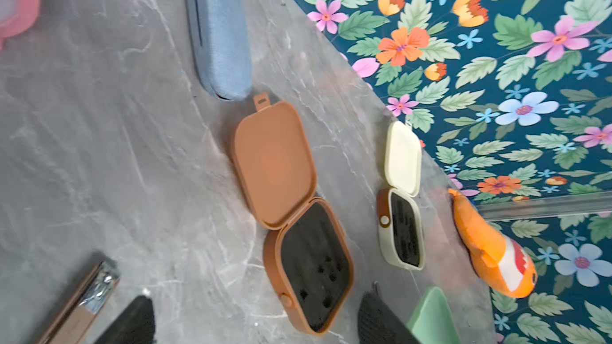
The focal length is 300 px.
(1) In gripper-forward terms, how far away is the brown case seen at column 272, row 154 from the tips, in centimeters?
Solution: 19.7 cm
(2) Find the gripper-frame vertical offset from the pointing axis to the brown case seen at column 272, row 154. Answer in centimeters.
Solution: 5.7 cm down
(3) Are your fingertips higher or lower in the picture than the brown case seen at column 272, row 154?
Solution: lower
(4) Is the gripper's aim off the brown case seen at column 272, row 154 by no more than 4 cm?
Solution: no
